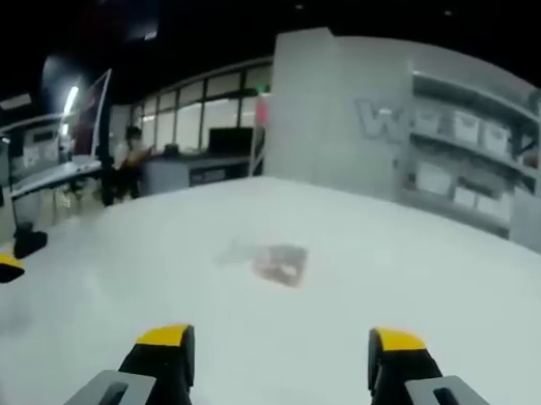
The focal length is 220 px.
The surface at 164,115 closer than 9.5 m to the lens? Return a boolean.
True
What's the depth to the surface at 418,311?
About 0.214 m from the camera.
